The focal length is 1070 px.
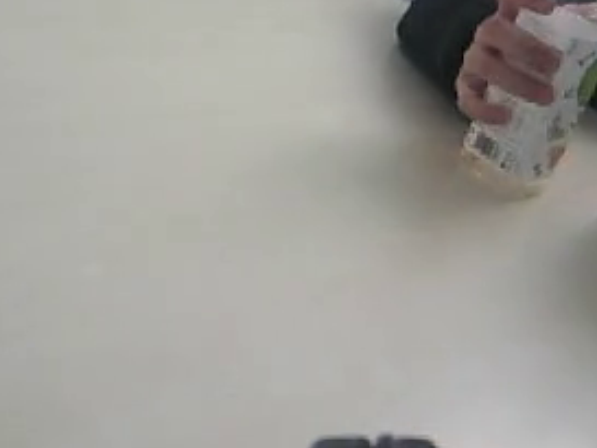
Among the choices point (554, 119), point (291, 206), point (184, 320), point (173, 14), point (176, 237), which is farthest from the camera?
point (173, 14)

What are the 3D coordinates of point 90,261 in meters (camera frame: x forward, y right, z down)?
(0.525, -0.099, 0.018)

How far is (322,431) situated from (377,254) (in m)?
0.17

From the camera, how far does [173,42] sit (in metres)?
0.81

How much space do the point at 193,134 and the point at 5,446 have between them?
318mm

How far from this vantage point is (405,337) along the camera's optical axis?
0.55 metres

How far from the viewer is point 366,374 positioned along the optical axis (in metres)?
0.51

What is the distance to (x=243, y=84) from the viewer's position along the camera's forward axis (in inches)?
30.94

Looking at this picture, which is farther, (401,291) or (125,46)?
(125,46)

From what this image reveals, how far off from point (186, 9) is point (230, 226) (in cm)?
34.5

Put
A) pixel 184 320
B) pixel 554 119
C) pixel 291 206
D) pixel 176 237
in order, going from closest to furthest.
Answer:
pixel 184 320, pixel 176 237, pixel 291 206, pixel 554 119

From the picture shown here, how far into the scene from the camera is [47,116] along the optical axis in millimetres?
643

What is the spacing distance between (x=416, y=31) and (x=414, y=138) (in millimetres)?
146

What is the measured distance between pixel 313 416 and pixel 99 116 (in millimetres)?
275

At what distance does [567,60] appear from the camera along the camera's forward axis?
68.6cm

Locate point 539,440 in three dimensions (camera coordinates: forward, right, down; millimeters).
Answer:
(507, 115, 103)

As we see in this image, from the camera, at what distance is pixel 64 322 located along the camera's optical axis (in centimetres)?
47.6

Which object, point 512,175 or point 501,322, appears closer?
point 501,322

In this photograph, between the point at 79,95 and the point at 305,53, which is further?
the point at 305,53

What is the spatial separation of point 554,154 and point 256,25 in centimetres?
29.7

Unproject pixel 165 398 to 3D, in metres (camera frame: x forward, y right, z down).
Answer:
(0.451, -0.055, 0.073)

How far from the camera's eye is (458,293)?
61.0cm

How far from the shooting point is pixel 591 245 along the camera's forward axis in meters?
0.73
